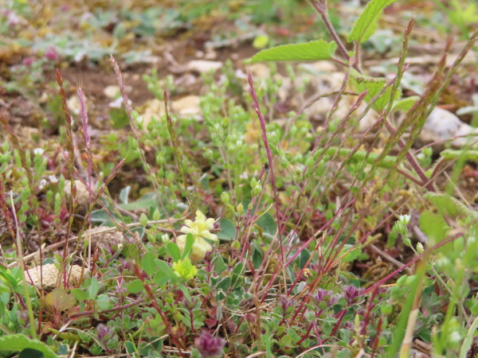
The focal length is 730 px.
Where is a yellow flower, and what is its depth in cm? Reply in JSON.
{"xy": [198, 235], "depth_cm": 21.2}
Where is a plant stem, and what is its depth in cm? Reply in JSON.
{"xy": [23, 271], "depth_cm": 20.1}
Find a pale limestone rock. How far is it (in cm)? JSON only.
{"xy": [52, 275], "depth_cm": 22.9}
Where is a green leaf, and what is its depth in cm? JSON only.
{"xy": [297, 52], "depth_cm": 25.0}
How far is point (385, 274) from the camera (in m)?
0.251
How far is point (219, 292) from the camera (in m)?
0.212
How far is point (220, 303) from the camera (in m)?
0.210
